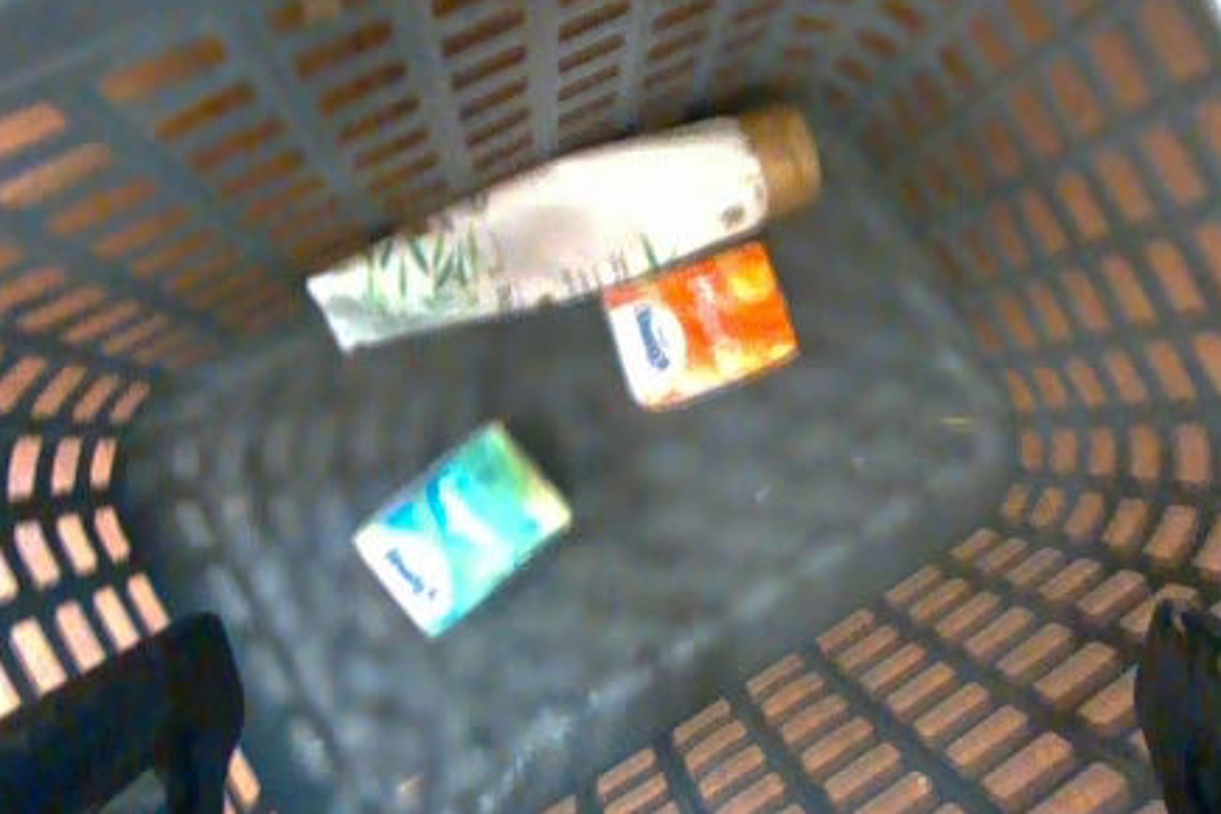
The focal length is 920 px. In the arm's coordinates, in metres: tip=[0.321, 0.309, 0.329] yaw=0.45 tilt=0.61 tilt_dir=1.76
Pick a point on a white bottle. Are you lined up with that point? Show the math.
White bottle: at (632, 203)
Where the gripper would land if it went straight down: (570, 505)
Offset right in the picture ≈ 0.021 m
Offset up in the picture ≈ 0.123 m
Picture right, in the arm's axes = (cos(yaw), sin(yaw)) = (cos(0.45), sin(0.45)) = (0.900, 0.435)
Picture up, in the arm's axes = (-sin(yaw), cos(yaw)) = (-0.435, 0.900)
Move = offset right * picture right + offset up * picture up = 0.021 * (0.900, 0.435) + 0.123 * (-0.435, 0.900) = (-0.035, 0.120) m
Goal = tip + move = (0.321, 0.309) + (-0.035, 0.120) = (0.286, 0.429) m
Distance to move = sqrt((-0.035)^2 + 0.120^2) = 0.125 m
Lined up (within 0.02 m)? 0.125 >= 0.02, so no
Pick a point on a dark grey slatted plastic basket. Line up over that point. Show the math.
Dark grey slatted plastic basket: at (1183, 254)
Where the gripper would land if it went straight down: (570, 505)
Offset right in the picture ≈ 0.192 m
Offset up in the picture ≈ 0.088 m
Picture right, in the arm's axes = (cos(yaw), sin(yaw)) = (cos(0.45), sin(0.45)) = (0.900, 0.435)
Picture up, in the arm's axes = (-sin(yaw), cos(yaw)) = (-0.435, 0.900)
Move = offset right * picture right + offset up * picture up = 0.192 * (0.900, 0.435) + 0.088 * (-0.435, 0.900) = (0.135, 0.163) m
Goal = tip + move = (0.321, 0.309) + (0.135, 0.163) = (0.456, 0.472) m
Distance to move = sqrt(0.135^2 + 0.163^2) = 0.212 m
Lined up before the move (within 0.02 m)? 0.212 >= 0.02, so no
